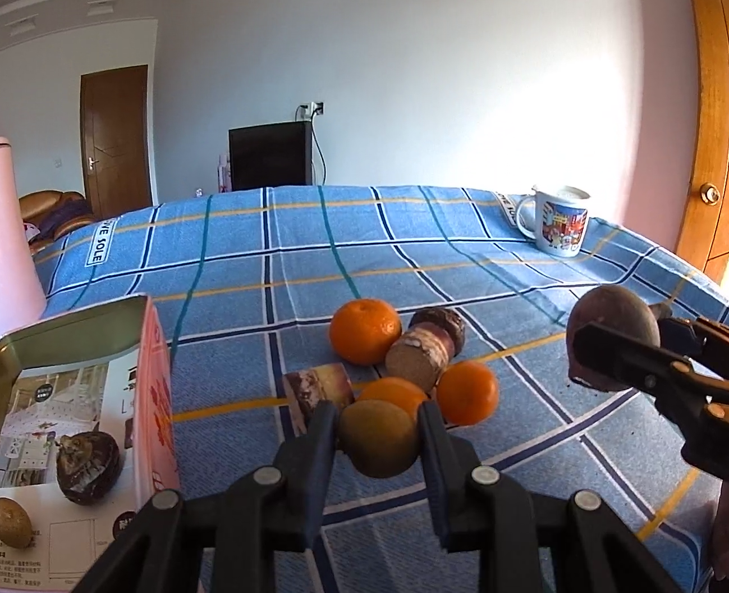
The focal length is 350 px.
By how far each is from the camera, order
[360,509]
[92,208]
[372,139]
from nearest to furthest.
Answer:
[360,509] < [372,139] < [92,208]

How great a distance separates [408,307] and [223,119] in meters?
2.62

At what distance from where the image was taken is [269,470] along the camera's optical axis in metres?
0.08

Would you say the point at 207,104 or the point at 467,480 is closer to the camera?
the point at 467,480

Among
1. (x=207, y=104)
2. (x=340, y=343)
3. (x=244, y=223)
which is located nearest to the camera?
(x=340, y=343)

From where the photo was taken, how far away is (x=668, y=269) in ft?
1.09

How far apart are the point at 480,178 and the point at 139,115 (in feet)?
13.44

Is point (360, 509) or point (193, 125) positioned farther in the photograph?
point (193, 125)

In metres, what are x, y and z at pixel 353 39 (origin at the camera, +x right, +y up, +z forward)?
(-0.064, 1.259, 1.327)

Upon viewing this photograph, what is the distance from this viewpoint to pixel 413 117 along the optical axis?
1.32m

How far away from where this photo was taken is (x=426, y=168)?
137.5cm

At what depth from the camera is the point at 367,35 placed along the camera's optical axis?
127.6 cm

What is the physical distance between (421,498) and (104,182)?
4.52 metres

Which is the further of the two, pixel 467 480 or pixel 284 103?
pixel 284 103

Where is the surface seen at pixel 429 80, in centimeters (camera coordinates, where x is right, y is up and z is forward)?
(25.6, 90.6, 120.6)

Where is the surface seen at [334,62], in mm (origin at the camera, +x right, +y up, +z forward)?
(-163, 1195, 1450)

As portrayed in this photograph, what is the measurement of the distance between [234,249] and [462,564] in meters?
0.38

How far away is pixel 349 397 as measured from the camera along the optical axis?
0.517 feet

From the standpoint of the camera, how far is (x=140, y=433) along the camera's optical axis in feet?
0.33

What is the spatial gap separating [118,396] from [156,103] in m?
4.39

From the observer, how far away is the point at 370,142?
1502 mm

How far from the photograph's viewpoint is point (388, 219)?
17.92 inches

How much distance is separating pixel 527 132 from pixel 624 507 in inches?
49.79
